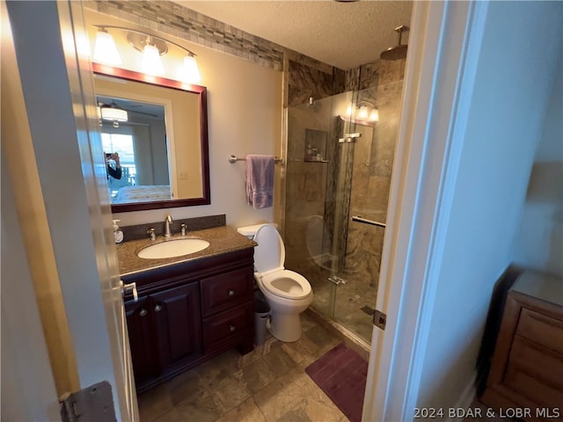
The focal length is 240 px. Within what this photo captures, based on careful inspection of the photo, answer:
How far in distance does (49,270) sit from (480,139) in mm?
1007

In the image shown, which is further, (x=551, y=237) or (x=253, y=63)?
(x=253, y=63)

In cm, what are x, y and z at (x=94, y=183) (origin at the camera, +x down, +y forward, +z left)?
(-5, 40, 31)

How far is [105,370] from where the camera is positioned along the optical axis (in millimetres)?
368

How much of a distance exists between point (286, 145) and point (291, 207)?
605 mm

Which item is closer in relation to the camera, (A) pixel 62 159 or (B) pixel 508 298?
(A) pixel 62 159

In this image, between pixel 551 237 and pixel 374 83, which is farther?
pixel 374 83

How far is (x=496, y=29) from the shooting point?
0.62m

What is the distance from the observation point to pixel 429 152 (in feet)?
1.92

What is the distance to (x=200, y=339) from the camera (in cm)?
150

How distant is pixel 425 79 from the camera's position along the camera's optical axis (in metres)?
0.56

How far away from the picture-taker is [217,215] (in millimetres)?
1956

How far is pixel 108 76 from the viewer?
1426 mm

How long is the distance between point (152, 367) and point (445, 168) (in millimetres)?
1693

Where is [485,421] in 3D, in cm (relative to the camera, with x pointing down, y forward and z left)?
(115, 131, -111)

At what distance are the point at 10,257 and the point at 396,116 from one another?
2383 mm

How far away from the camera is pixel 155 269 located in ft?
4.10

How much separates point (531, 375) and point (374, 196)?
1539mm

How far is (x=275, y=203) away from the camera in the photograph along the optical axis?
2.30 meters

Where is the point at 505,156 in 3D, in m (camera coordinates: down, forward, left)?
(-0.21, 0.92, -0.86)

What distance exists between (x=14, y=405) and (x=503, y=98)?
4.16 feet

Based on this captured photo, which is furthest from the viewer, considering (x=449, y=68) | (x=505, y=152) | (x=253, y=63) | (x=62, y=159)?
(x=253, y=63)

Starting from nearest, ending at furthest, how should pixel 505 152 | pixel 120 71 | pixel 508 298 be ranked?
pixel 505 152 < pixel 508 298 < pixel 120 71
